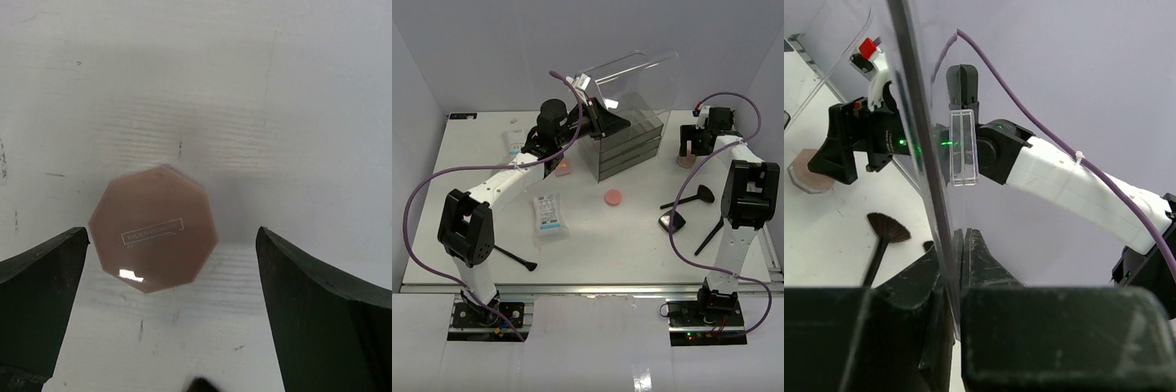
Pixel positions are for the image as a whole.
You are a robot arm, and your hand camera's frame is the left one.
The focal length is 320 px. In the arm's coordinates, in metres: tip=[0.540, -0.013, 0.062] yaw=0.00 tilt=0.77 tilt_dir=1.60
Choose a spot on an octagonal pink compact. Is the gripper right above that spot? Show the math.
Octagonal pink compact: at (153, 229)
Going straight down, the gripper lands at: (172, 231)
Offset right in the picture ~ -0.009 m
Offset up in the picture ~ 0.001 m
Picture right, in the arm's axes = (cos(yaw), sin(yaw)) = (cos(0.00), sin(0.00)) = (1.000, 0.000)
Picture up, in the arm's axes = (-sin(yaw), cos(yaw)) = (0.000, 1.000)
Move = offset right * picture right + offset up * picture up = -0.009 * (1.000, 0.000) + 0.001 * (0.000, 1.000) = (-0.009, 0.001) m
New position = tip + move = (0.540, -0.013) + (-0.009, 0.001) = (0.531, -0.012) m
Length of the move = sqrt((-0.009)**2 + 0.001**2) = 0.009 m
Lined up (within 0.02 m)? 0.009 < 0.02, so yes
